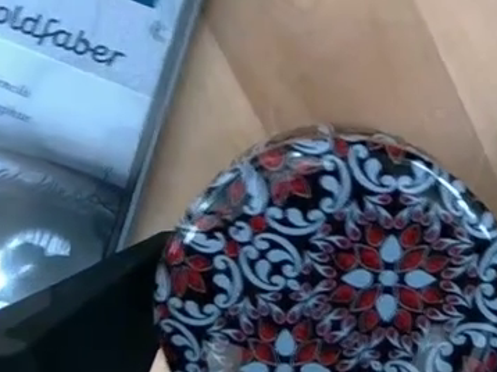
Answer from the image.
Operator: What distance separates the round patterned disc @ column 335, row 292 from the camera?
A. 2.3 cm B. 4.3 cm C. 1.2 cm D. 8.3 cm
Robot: D. 8.3 cm
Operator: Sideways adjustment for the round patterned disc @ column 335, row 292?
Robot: 0.5 cm left
